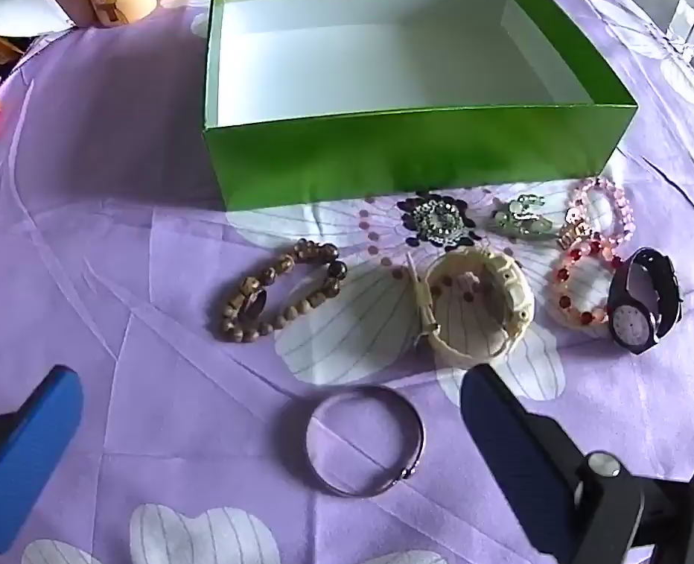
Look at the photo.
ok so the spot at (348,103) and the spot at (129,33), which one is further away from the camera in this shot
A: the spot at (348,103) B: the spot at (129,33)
B
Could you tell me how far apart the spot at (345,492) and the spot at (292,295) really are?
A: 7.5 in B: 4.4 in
B
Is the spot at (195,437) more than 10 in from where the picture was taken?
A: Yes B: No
B
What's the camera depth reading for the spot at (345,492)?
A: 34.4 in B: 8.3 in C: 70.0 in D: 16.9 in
B
